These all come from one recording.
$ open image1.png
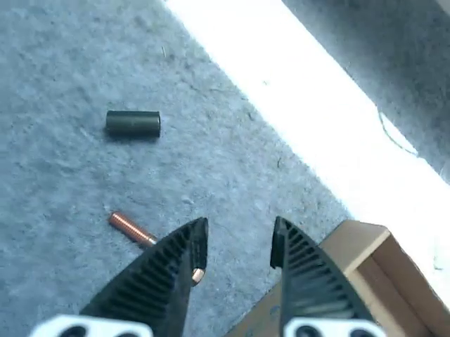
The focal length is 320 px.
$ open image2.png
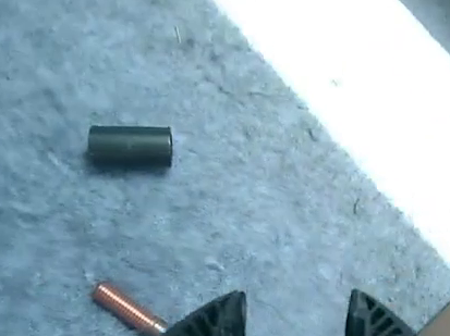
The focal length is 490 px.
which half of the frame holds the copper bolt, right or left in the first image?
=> left
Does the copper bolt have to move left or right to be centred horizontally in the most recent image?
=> right
